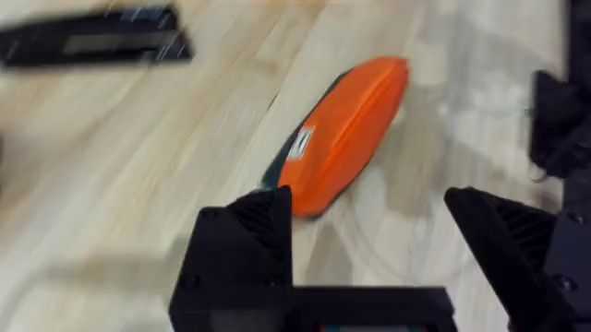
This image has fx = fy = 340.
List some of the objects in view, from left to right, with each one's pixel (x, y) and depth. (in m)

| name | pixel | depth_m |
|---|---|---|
| black plastic device | [144, 34] | 0.338 |
| orange pouch | [341, 135] | 0.307 |

